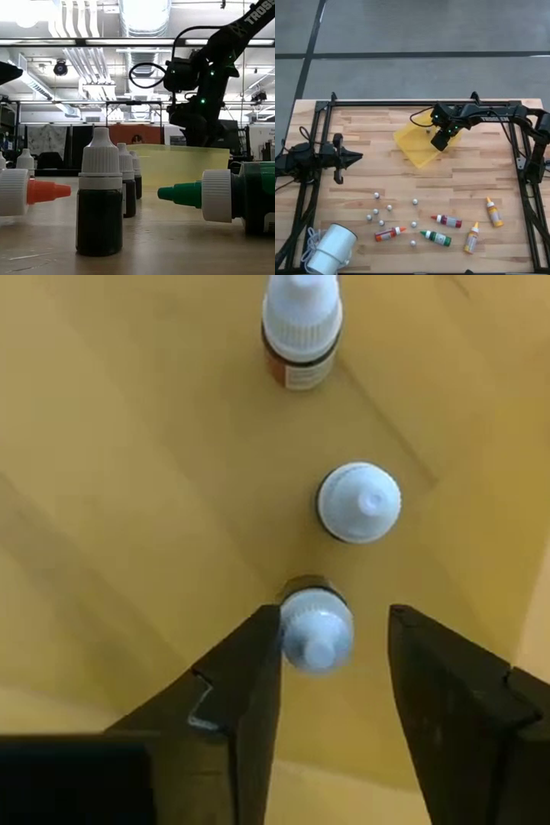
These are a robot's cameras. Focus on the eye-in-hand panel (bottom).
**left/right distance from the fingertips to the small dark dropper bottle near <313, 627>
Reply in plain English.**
Relative to the jaws, the side-to-side position of the small dark dropper bottle near <313, 627> is 0.007 metres to the left.

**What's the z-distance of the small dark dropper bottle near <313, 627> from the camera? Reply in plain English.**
The camera sees the small dark dropper bottle near <313, 627> at a depth of 0.102 metres.

